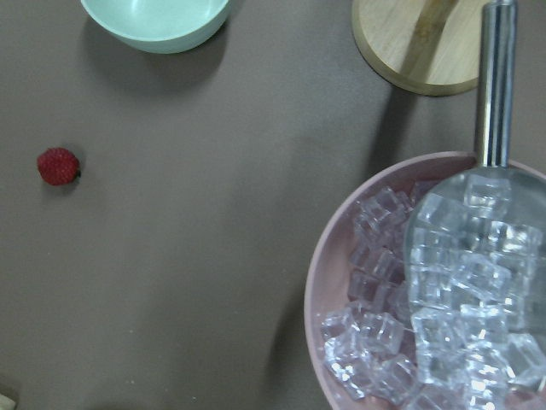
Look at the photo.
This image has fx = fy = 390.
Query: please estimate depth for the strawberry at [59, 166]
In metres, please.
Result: 0.322 metres or so.
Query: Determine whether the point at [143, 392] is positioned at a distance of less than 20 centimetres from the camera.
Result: nope
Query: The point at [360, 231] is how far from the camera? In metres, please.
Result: Looks like 0.293 metres.
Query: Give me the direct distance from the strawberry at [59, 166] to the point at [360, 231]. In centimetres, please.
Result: Straight line: 24.7 centimetres.
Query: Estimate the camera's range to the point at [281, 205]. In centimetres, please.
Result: Roughly 34.2 centimetres.
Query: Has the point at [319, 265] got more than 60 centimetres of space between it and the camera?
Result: nope
